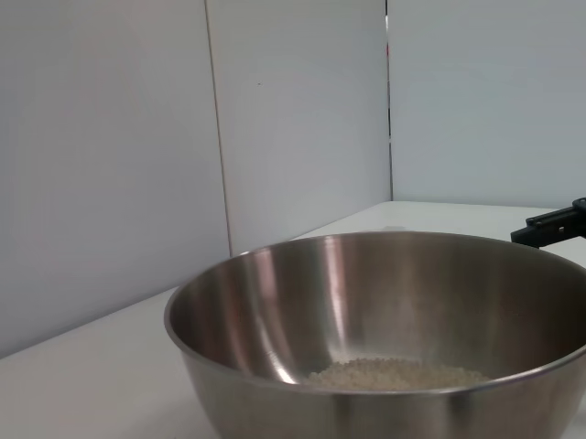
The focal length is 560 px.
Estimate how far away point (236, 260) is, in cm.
35.2
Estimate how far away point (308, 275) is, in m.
0.385
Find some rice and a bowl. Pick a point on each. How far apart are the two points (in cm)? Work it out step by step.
Rice: pixel (361, 374), depth ≈ 36.9 cm
Bowl: pixel (495, 308), depth ≈ 34.1 cm
Gap in the image plane ≈ 9.1 cm
Depth gap = 36.9 − 34.1 = 2.8 cm
Total distance = √(gap in the image plane² + depth gap²) = √(9.1² + 2.8²) = 9.5 cm
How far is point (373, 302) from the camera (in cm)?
38.8
